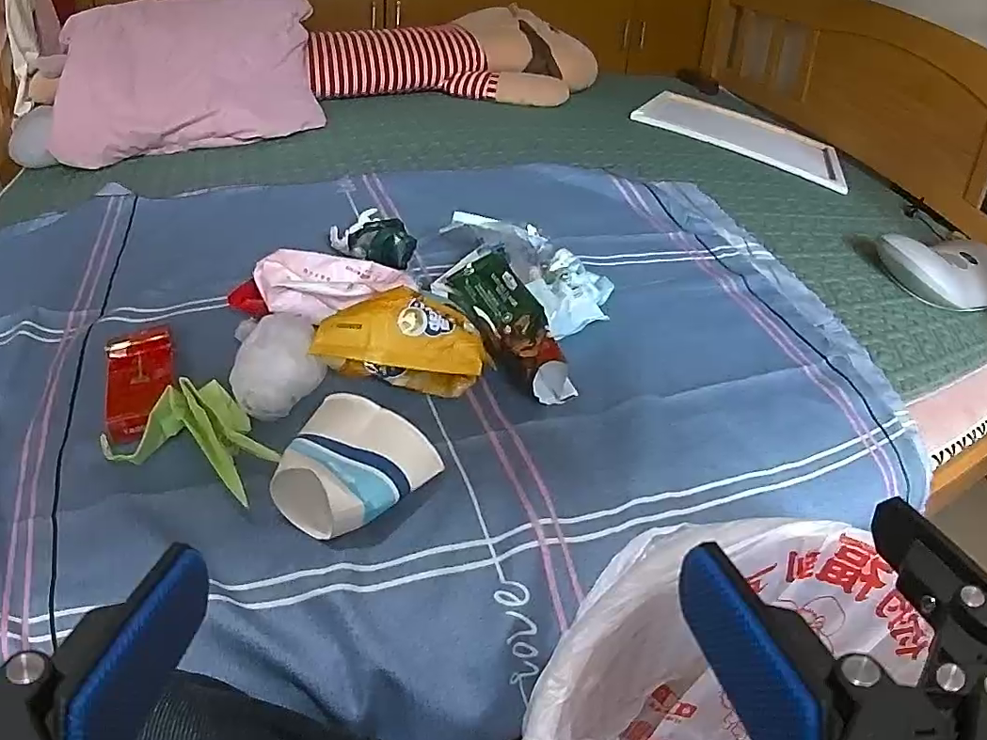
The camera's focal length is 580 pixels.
(1) Would moving the gripper rightward in the image take it from the pink wrapper located at (320, 275) toward the green wrapper located at (508, 317)?
Solution: yes
(2) If the red packet located at (138, 383) were put where the striped plush toy is and the striped plush toy where the red packet located at (138, 383) is, would the striped plush toy be moving toward the camera?
Solution: yes
(3) Someone behind the camera has a finger on the red packet located at (138, 383). Should I tell them to slide it left or right to reach the paper cup?
Solution: right
(4) Using pixel coordinates with the origin at the top-left corner, does the paper cup have a larger x value than the green wrapper located at (508, 317)?
Solution: no
(5) Nudge the striped plush toy a little rightward in the picture: are the red packet located at (138, 383) and the striped plush toy then closer together or further apart?
Solution: further apart
